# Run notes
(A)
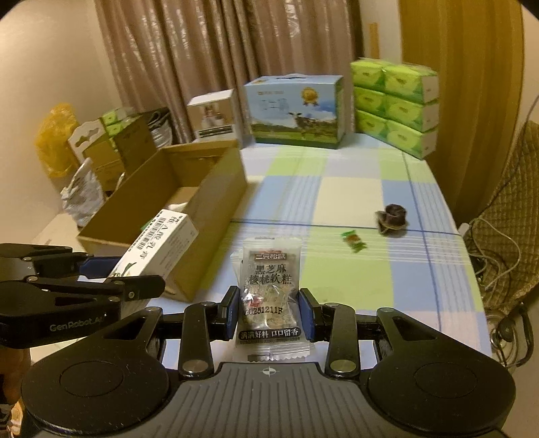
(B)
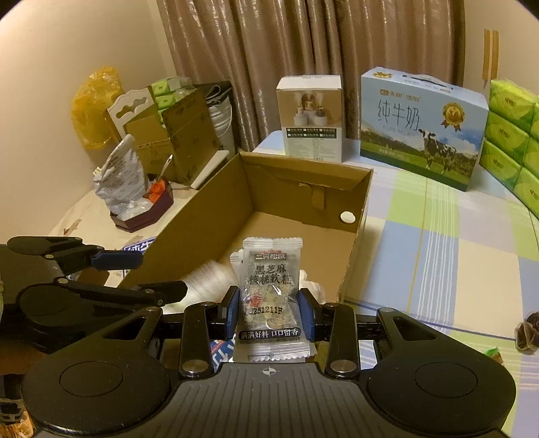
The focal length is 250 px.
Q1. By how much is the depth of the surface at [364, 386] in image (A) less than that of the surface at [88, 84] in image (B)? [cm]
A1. 92.3 centimetres

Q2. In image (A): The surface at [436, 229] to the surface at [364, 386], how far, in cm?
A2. ~48.6 centimetres

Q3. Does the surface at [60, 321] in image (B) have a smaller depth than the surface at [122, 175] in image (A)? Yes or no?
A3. Yes

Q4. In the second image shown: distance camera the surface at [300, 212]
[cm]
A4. ~42.6 centimetres

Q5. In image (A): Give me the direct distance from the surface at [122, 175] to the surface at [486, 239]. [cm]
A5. ~173.7 centimetres

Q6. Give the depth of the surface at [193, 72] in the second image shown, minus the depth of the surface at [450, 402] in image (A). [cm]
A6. 149.1 centimetres

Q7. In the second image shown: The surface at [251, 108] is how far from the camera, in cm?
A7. ~149.7 centimetres

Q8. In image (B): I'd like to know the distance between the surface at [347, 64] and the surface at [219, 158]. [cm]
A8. ~89.6 centimetres

